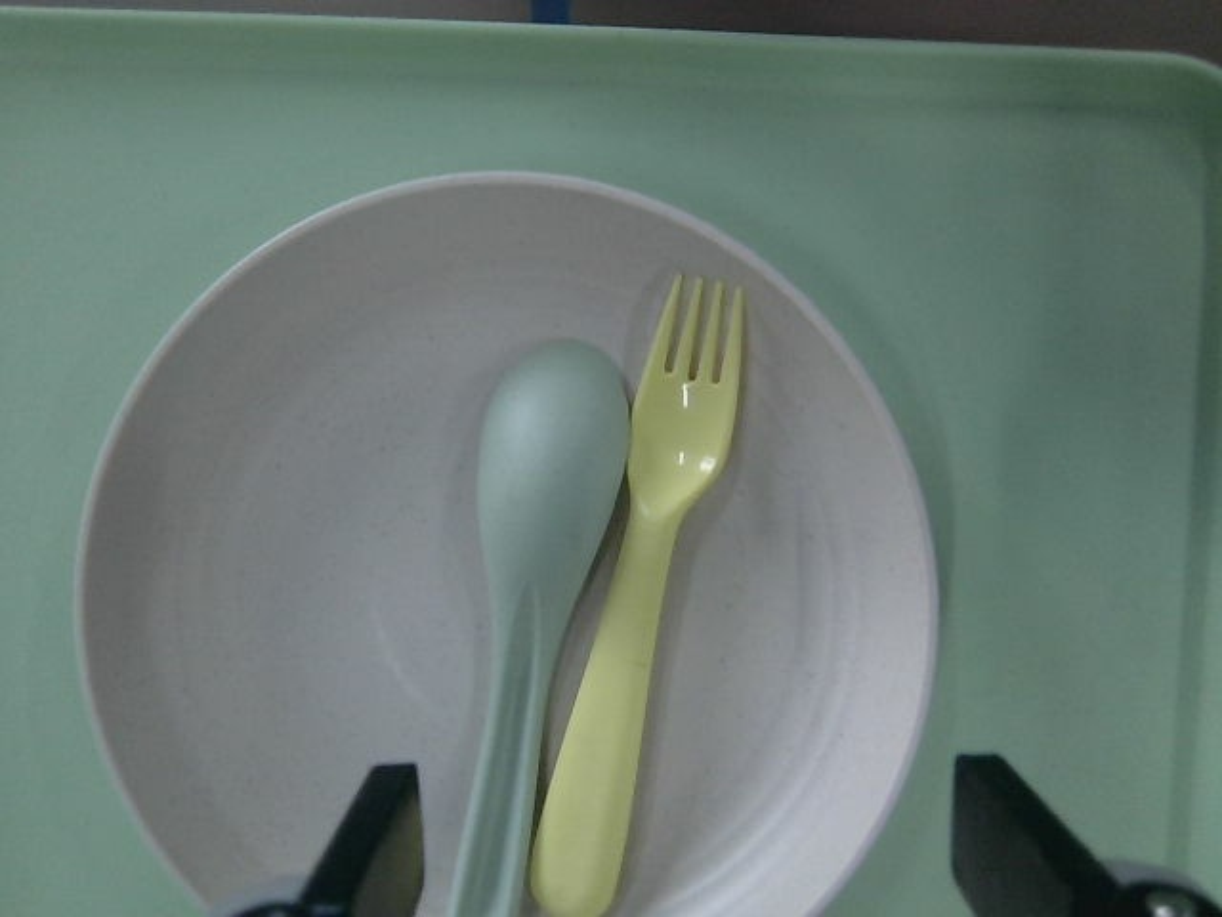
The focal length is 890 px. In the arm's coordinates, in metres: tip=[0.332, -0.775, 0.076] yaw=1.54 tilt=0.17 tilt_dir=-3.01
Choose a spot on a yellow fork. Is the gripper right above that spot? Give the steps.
Yellow fork: pixel (640, 629)
Where the gripper would land: (672, 701)
Offset right in the image: about -0.008 m
Offset up in the image: about 0.020 m
Image right, in the arm's axes = (cos(yaw), sin(yaw)) = (cos(1.54), sin(1.54)) = (0.031, 1.000)
Image up, in the arm's axes = (-sin(yaw), cos(yaw)) = (-1.000, 0.031)
Move = offset right * image right + offset up * image up = -0.008 * (0.031, 1.000) + 0.020 * (-1.000, 0.031) = (-0.020, -0.007) m
Goal = tip + move = (0.332, -0.775) + (-0.020, -0.007) = (0.312, -0.782) m
Length of the move = sqrt((-0.020)^2 + (-0.007)^2) = 0.021 m
Lined up (within 0.02 m)? 0.021 >= 0.02, so no
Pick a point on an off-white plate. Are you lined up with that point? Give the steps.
Off-white plate: pixel (249, 572)
Where the gripper would land: (672, 701)
Offset right in the image: about -0.109 m
Offset up in the image: about 0.036 m
Image right, in the arm's axes = (cos(yaw), sin(yaw)) = (cos(1.54), sin(1.54)) = (0.031, 1.000)
Image up, in the arm's axes = (-sin(yaw), cos(yaw)) = (-1.000, 0.031)
Move = offset right * image right + offset up * image up = -0.109 * (0.031, 1.000) + 0.036 * (-1.000, 0.031) = (-0.039, -0.108) m
Goal = tip + move = (0.332, -0.775) + (-0.039, -0.108) = (0.293, -0.883) m
Length of the move = sqrt((-0.039)^2 + (-0.108)^2) = 0.115 m
Lined up (within 0.02 m)? 0.115 >= 0.02, so no
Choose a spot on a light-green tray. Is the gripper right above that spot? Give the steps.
Light-green tray: pixel (1068, 251)
Where the gripper would land: (672, 701)
Offset right in the image: about 0.104 m
Offset up in the image: about 0.112 m
Image right, in the arm's axes = (cos(yaw), sin(yaw)) = (cos(1.54), sin(1.54)) = (0.031, 1.000)
Image up, in the arm's axes = (-sin(yaw), cos(yaw)) = (-1.000, 0.031)
Move = offset right * image right + offset up * image up = 0.104 * (0.031, 1.000) + 0.112 * (-1.000, 0.031) = (-0.109, 0.107) m
Goal = tip + move = (0.332, -0.775) + (-0.109, 0.107) = (0.223, -0.668) m
Length of the move = sqrt((-0.109)^2 + 0.107^2) = 0.153 m
Lined up (within 0.02 m)? 0.153 >= 0.02, so no
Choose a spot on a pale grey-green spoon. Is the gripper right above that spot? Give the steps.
Pale grey-green spoon: pixel (547, 499)
Where the gripper would land: (672, 701)
Offset right in the image: about -0.029 m
Offset up in the image: about 0.052 m
Image right, in the arm's axes = (cos(yaw), sin(yaw)) = (cos(1.54), sin(1.54)) = (0.031, 1.000)
Image up, in the arm's axes = (-sin(yaw), cos(yaw)) = (-1.000, 0.031)
Move = offset right * image right + offset up * image up = -0.029 * (0.031, 1.000) + 0.052 * (-1.000, 0.031) = (-0.053, -0.027) m
Goal = tip + move = (0.332, -0.775) + (-0.053, -0.027) = (0.279, -0.802) m
Length of the move = sqrt((-0.053)^2 + (-0.027)^2) = 0.059 m
Lined up (within 0.02 m)? 0.059 >= 0.02, so no
